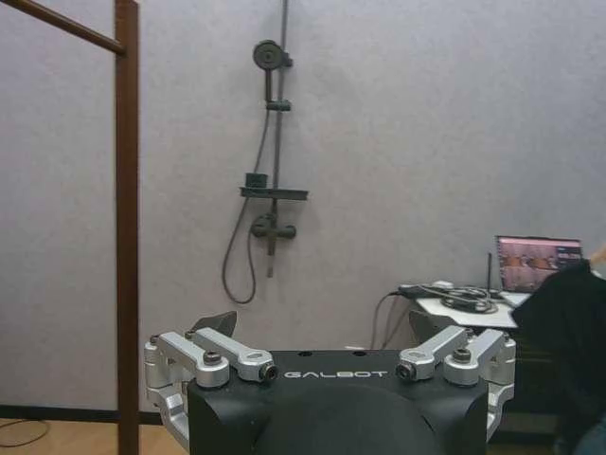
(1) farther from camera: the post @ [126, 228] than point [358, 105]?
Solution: no
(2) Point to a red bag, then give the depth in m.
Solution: There isn't a red bag in this view.
